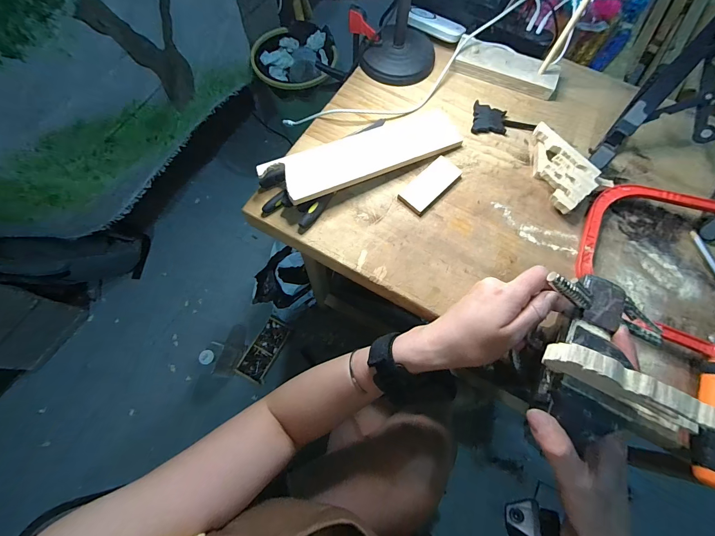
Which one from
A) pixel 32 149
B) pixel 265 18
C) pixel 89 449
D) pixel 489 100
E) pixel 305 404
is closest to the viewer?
pixel 305 404

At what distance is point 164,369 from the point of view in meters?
0.868

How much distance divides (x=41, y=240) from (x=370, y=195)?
0.801 meters

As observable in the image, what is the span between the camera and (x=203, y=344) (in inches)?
34.97

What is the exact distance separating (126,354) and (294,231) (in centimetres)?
82.2

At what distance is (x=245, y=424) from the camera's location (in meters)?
0.323

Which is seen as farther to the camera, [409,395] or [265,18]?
[265,18]

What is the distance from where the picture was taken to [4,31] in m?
0.494

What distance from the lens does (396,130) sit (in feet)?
1.329

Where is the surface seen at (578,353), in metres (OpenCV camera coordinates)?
(0.139, 0.054, 0.201)

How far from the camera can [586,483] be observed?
21.6cm

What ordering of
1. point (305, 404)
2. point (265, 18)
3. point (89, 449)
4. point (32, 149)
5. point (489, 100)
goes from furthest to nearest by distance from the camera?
point (265, 18) > point (89, 449) > point (32, 149) > point (489, 100) > point (305, 404)

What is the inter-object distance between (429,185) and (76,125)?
71.1 cm

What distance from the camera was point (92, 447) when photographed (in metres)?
0.804

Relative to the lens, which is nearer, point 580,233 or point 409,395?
point 580,233

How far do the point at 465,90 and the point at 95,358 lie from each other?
109.4cm

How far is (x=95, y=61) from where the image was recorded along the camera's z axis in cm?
61.4

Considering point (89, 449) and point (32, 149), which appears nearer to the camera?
point (32, 149)

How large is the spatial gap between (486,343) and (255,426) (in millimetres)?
237

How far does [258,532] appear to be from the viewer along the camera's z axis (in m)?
0.252

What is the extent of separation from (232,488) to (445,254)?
0.296 m

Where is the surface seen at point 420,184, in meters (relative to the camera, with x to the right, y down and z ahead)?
(0.075, -0.101, 0.384)

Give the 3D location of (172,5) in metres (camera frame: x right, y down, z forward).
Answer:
(-0.395, -0.561, 0.685)
